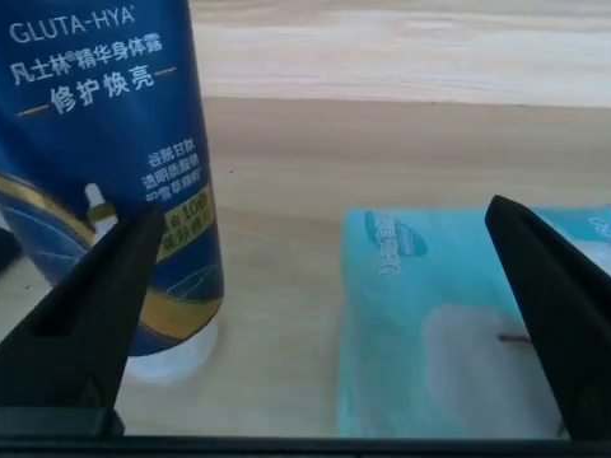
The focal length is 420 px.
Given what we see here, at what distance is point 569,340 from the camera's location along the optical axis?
8.5 centimetres

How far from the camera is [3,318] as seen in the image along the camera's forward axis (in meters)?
0.209

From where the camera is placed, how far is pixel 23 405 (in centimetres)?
6.1

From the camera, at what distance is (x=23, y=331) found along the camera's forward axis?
0.073 metres

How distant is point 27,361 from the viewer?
68mm

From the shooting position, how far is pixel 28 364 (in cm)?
6.8

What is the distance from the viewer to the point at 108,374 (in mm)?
83

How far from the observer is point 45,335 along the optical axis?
0.076 m

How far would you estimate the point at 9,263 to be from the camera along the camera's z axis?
9.46 inches
